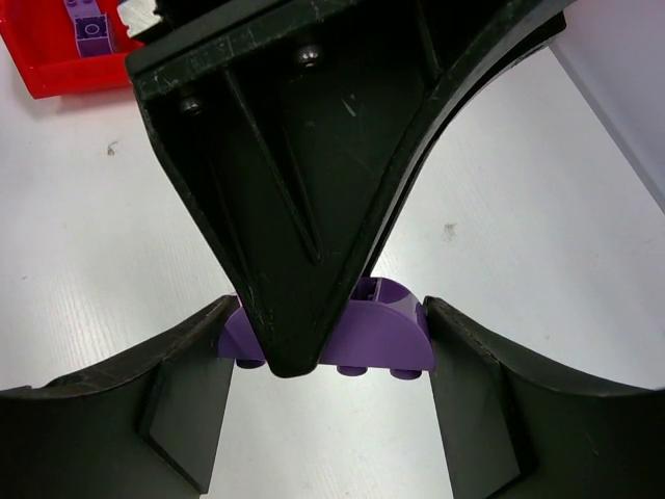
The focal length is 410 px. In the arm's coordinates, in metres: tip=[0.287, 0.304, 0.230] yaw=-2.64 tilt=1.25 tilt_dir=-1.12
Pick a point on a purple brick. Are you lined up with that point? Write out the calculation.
Purple brick: at (91, 25)
Spot straight below the gripper: (329, 305)
Error right in the image ~ -0.222 m
Error up in the image ~ 0.328 m
Image right, in the arm's axes = (cos(yaw), sin(yaw)) = (cos(-2.64), sin(-2.64)) = (-0.877, -0.481)
Image up, in the arm's axes = (-sin(yaw), cos(yaw)) = (0.481, -0.877)
Move = error right * image right + error up * image up = -0.222 * (-0.877, -0.481) + 0.328 * (0.481, -0.877) = (0.352, -0.181) m
Target = tip + move = (0.287, 0.304) + (0.352, -0.181) = (0.639, 0.123) m
Distance to move = sqrt(0.352**2 + (-0.181)**2) = 0.396 m
Lined up (within 0.02 m)? 0.396 >= 0.02, so no
